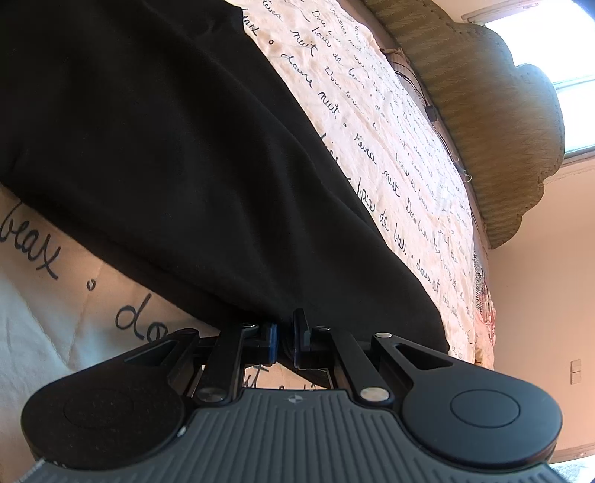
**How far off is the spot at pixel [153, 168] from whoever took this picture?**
4.2 inches

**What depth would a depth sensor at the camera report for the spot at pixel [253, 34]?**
8.3 inches

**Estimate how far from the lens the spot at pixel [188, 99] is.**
4.9 inches

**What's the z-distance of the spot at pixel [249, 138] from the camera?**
5.7 inches

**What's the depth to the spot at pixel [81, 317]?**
3.3 inches

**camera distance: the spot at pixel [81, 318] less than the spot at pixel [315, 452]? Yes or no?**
no

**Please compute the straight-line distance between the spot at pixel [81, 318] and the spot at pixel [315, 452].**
3.8 inches

